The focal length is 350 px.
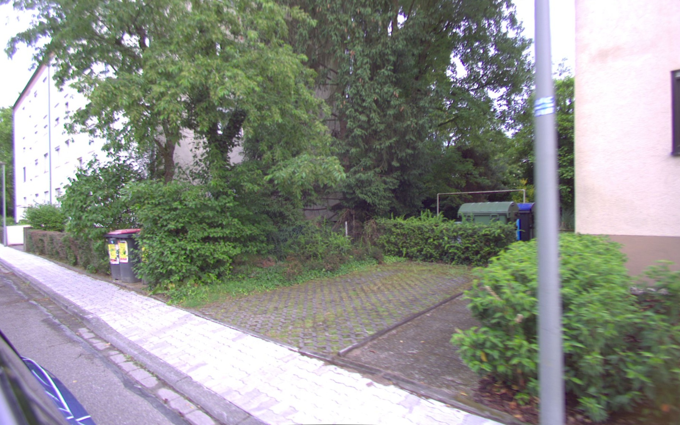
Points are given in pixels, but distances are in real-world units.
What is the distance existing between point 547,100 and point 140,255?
643cm

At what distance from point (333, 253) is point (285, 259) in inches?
44.2

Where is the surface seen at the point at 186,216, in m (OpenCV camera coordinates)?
(-2.58, 0.09, 6.14)

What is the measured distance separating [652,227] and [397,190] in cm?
736

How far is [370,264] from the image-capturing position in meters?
8.80

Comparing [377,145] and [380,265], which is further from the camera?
[377,145]

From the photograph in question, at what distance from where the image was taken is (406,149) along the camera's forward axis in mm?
10423

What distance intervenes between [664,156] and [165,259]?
8.02m

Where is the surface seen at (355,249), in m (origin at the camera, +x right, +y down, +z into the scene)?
(0.54, 0.94, 9.08)

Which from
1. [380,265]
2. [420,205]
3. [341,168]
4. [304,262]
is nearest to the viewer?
[341,168]

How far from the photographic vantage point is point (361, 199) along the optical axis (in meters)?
10.3

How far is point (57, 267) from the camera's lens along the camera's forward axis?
10.3 meters

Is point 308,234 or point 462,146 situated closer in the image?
point 308,234

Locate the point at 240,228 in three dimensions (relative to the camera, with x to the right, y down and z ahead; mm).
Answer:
(-1834, 332, 6864)

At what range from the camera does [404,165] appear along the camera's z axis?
11198 millimetres

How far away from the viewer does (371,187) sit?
1012 centimetres

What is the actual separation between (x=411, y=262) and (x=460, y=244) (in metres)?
1.69

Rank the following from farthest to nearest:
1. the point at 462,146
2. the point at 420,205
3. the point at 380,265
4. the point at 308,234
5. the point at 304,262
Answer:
1. the point at 462,146
2. the point at 420,205
3. the point at 308,234
4. the point at 380,265
5. the point at 304,262

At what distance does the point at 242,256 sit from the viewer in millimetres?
7107

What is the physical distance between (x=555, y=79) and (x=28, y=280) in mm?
11042

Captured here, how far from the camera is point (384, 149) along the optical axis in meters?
10.7

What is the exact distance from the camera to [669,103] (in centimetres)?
529
